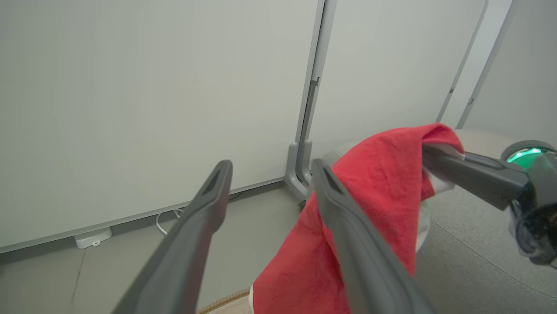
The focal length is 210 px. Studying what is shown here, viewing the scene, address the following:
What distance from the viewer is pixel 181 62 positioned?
0.541m

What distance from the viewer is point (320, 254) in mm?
155

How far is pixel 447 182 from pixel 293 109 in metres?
0.667

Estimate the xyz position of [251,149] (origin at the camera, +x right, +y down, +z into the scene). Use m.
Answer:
(-0.101, -0.004, 0.778)

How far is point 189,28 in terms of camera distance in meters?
0.517

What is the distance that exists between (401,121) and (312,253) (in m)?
1.237

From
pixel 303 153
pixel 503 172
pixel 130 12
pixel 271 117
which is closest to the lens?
pixel 503 172

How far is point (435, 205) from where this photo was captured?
0.409 m

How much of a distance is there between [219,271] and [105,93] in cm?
55.2

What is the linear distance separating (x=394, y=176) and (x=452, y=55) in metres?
1.392

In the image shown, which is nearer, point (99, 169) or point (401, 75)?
point (99, 169)

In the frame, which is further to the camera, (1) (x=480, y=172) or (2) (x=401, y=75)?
(2) (x=401, y=75)

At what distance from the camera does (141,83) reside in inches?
20.33

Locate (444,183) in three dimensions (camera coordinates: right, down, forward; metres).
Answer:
(0.130, 0.026, 0.164)

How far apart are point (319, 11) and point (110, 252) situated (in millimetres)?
987

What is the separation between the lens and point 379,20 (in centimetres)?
79.0

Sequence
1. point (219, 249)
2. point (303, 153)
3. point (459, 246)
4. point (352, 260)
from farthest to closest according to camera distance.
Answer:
point (303, 153) > point (219, 249) > point (459, 246) > point (352, 260)

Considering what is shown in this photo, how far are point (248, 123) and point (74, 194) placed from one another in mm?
519

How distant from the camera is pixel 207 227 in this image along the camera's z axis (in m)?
0.075

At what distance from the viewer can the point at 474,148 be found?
0.649m

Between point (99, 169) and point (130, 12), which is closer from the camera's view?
point (130, 12)

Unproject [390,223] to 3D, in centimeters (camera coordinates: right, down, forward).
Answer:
(7.4, 4.8, 14.0)

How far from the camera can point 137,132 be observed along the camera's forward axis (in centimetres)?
55.9
